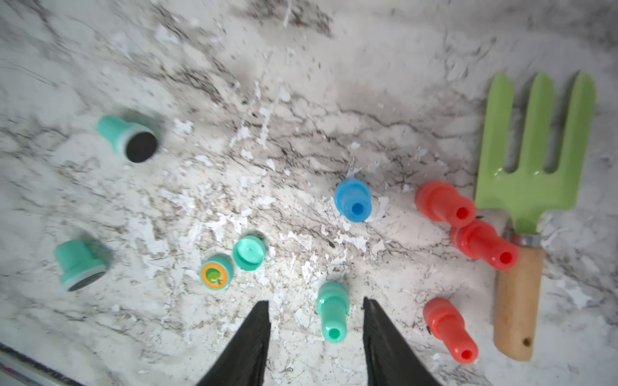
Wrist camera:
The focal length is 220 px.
narrower than 40 millimetres, the loose round teal cap seen at column 248, row 252?
Answer: Yes.
Set the gripper width for the upright teal plastic stamp seen at column 332, row 310: how wide is it? Say it as you would aloud.
Answer: Twenty-four millimetres.
What distance is the loose round teal cap seen at column 248, row 252 from the camera at? Say it as you would aloud.
Answer: One hundred seventy-nine millimetres.
